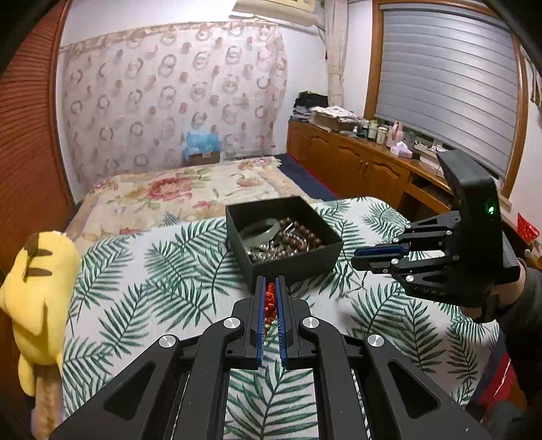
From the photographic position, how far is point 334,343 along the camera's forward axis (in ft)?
0.211

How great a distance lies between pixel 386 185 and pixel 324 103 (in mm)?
1214

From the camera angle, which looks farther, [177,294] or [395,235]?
[395,235]

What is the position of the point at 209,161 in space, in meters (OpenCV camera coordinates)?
(-0.552, -0.619, 1.758)

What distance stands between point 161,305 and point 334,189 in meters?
1.774

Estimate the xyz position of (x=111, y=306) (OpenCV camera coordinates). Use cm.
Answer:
(-20.9, 10.0, 20.1)

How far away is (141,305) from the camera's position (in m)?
0.213

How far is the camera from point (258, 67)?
63.77 inches

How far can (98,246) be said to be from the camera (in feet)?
0.912

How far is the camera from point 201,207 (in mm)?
893

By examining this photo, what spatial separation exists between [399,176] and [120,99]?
7.761 feet

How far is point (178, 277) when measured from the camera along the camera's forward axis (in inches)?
10.16

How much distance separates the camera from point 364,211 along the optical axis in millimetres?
439

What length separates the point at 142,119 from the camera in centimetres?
145.4

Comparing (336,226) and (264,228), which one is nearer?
(264,228)

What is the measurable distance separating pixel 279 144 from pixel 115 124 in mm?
1798

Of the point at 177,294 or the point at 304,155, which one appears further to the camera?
the point at 304,155

